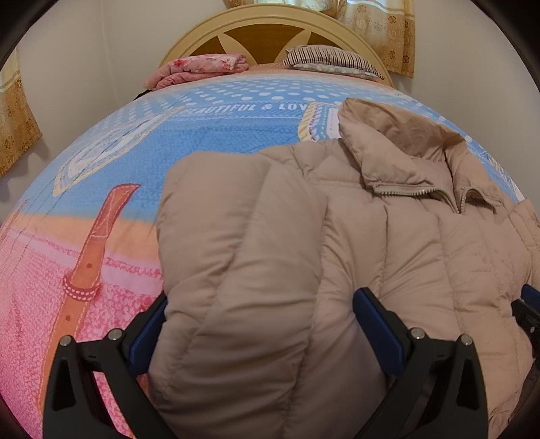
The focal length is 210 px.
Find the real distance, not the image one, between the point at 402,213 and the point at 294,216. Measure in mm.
It's about 97 millimetres.
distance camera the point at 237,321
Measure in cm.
Close to 6.7 centimetres.
